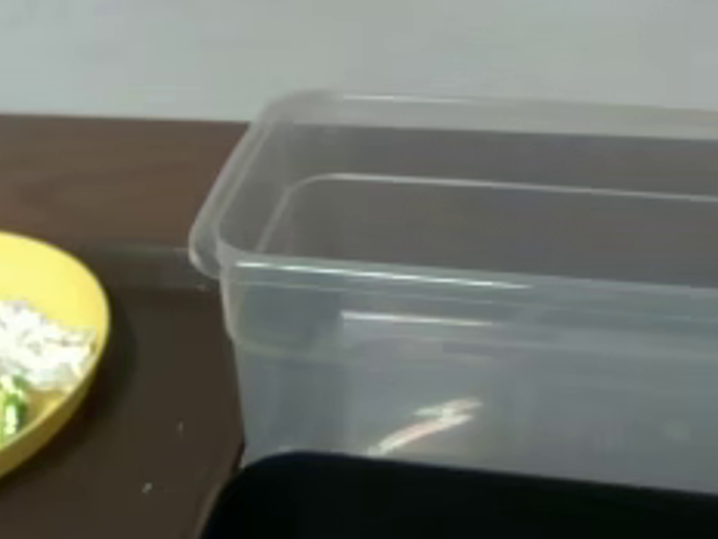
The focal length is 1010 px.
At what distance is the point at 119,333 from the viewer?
0.43 meters

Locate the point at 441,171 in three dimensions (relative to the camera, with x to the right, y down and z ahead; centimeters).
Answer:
(3.2, -3.7, 38.7)

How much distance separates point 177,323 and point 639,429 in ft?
0.70

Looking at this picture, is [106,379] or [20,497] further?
[106,379]

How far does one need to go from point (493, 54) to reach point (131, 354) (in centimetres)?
29.1

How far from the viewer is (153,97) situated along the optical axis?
2.047 ft

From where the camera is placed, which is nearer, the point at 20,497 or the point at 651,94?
the point at 20,497

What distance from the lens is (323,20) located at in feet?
1.93

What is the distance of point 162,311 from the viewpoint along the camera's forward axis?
1.446ft

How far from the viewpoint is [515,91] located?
59.6 centimetres

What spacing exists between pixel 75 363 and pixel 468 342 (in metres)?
0.17

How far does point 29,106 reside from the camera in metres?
0.64

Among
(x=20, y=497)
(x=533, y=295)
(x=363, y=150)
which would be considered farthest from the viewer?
(x=363, y=150)

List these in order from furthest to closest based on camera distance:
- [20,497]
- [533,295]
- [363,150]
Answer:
[363,150] → [20,497] → [533,295]

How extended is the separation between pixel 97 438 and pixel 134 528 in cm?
5.0

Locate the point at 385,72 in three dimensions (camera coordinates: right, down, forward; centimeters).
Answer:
(1.6, -11.7, 60.0)

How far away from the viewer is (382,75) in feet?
1.97

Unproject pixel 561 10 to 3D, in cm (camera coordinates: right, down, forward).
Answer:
(11.5, -14.6, 56.8)

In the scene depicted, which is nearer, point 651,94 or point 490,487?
point 490,487

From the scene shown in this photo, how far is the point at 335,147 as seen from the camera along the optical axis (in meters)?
0.38

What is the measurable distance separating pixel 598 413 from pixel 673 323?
0.04 meters

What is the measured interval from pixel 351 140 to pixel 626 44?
0.851 feet

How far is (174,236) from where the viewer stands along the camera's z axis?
0.50 metres
